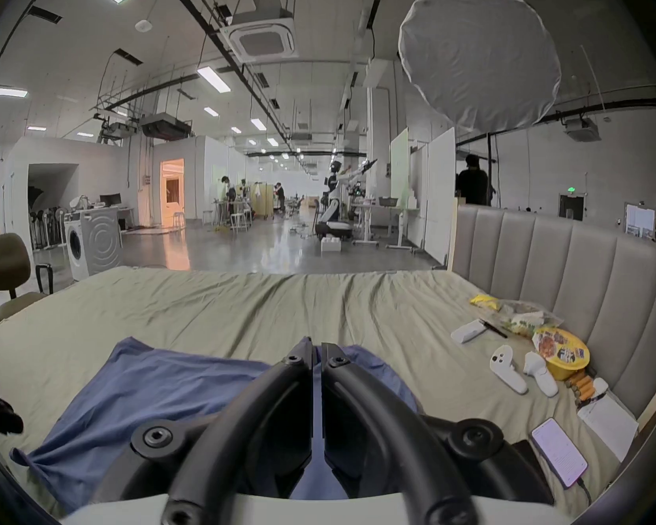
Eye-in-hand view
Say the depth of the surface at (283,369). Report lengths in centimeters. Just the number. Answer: 8.3
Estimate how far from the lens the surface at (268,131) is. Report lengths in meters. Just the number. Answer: 6.894
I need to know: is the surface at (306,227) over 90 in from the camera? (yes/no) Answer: yes
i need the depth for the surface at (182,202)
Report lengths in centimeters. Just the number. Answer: 628.2
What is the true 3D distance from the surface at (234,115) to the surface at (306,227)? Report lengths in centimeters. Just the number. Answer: 488.3
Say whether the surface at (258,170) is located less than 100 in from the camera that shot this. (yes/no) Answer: no
